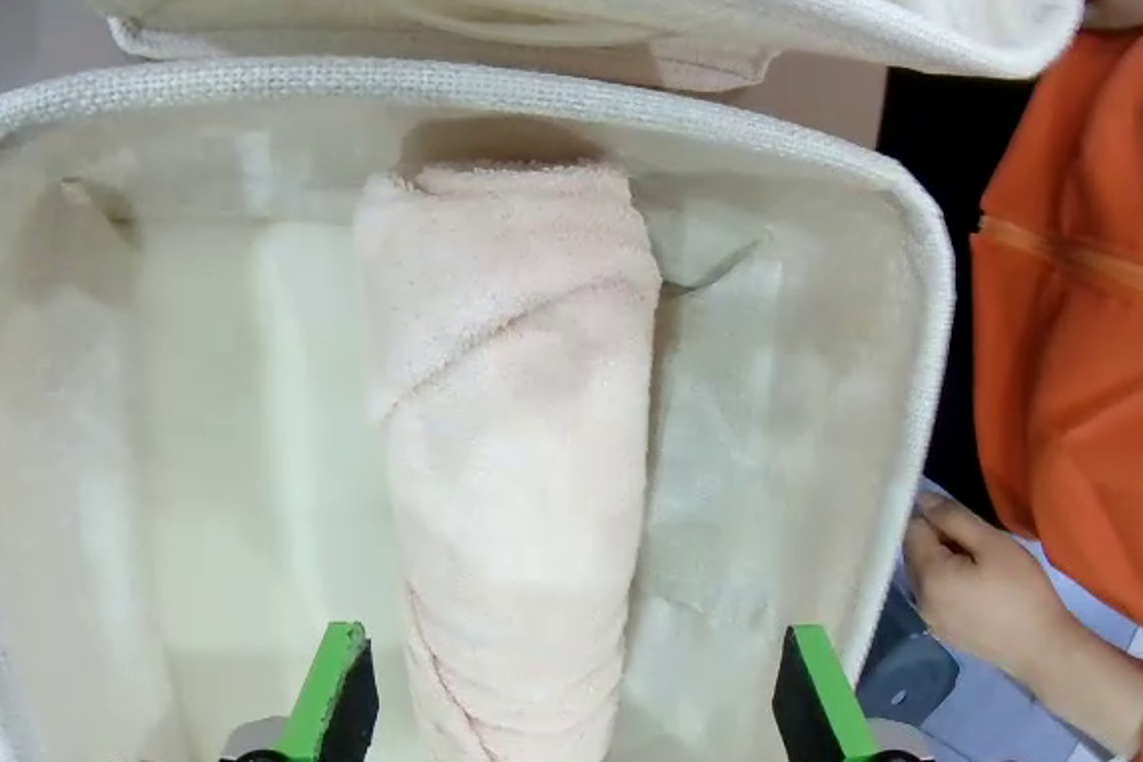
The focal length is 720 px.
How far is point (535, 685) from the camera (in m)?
0.207
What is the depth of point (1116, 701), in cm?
32.9
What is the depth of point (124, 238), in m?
0.180
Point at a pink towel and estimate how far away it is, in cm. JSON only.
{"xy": [511, 473], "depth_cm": 16.9}
